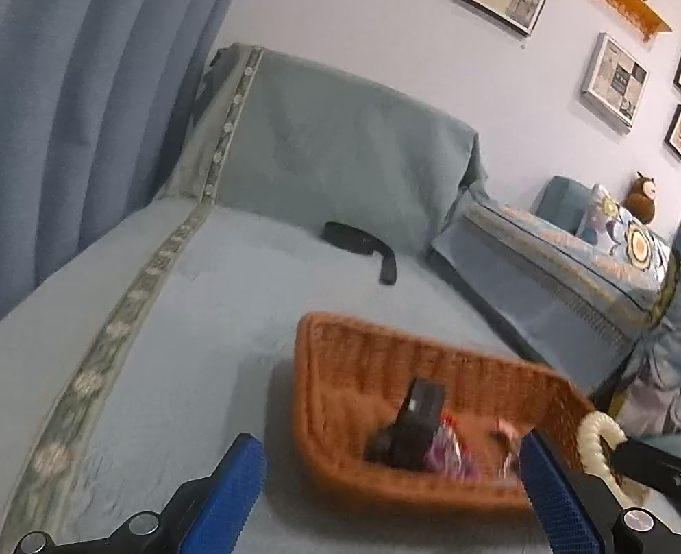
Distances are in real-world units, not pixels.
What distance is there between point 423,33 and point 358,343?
1217mm

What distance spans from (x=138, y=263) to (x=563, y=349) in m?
0.670

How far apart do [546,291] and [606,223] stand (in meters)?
0.707

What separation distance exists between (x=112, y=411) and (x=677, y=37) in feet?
7.590

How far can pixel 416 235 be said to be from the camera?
1.181m

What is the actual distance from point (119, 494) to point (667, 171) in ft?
7.133

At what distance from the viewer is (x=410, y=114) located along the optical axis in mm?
1149

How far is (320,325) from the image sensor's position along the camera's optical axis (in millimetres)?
350

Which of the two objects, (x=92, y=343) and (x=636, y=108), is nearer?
(x=92, y=343)

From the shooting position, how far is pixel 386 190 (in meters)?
1.154

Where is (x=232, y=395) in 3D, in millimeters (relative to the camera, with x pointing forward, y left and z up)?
(326, 90, -93)

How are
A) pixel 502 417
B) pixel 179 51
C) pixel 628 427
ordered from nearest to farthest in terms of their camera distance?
pixel 502 417, pixel 628 427, pixel 179 51

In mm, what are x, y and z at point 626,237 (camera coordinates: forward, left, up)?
(1213, -975, 166)

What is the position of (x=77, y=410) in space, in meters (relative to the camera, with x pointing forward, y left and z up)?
(0.249, 0.193, -0.087)

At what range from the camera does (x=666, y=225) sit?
1589 millimetres

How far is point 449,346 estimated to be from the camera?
1.260 ft

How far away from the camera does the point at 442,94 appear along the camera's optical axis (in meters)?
1.279

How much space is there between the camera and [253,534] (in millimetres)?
204

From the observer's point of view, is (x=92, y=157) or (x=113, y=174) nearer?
(x=92, y=157)

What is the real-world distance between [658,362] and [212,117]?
110.2cm

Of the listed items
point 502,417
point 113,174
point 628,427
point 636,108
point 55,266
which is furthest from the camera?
point 636,108

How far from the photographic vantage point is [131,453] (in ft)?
0.762

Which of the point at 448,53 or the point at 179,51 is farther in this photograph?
the point at 448,53
